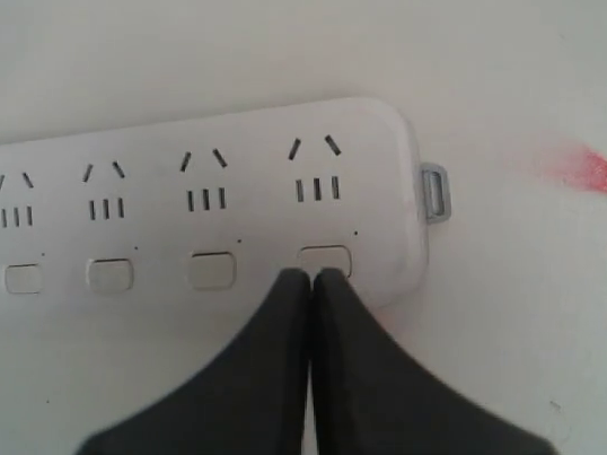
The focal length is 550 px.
**Would the hand remain short of the end switch following a 90 millimeters forward move along its axis?**
no

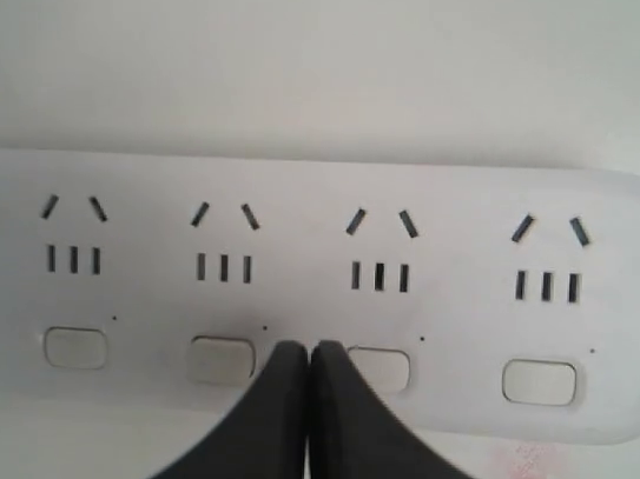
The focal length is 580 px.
**Would the hand remain short of the small white rounded switches following a 30 millimeters forward move along its axis?**
yes

